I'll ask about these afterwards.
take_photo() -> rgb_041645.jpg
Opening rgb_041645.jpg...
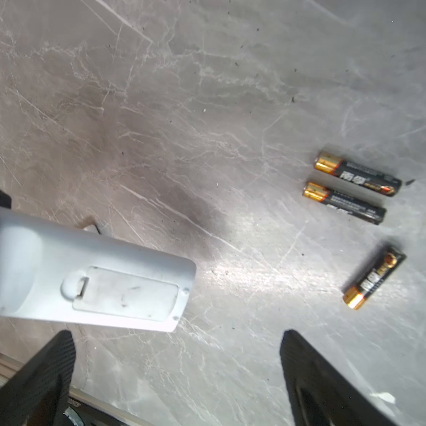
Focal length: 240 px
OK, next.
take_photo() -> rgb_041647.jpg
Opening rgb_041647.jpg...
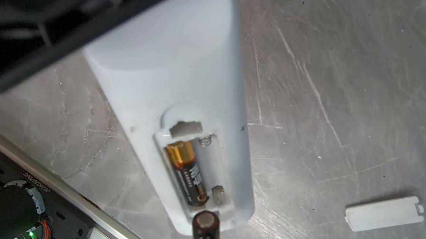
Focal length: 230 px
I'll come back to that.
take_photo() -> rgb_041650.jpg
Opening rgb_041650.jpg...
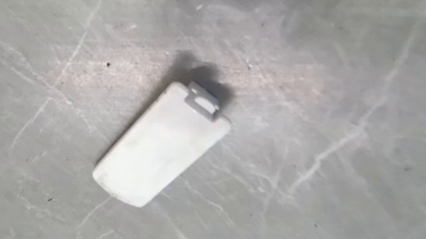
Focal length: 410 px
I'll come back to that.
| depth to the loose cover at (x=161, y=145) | 14 cm |
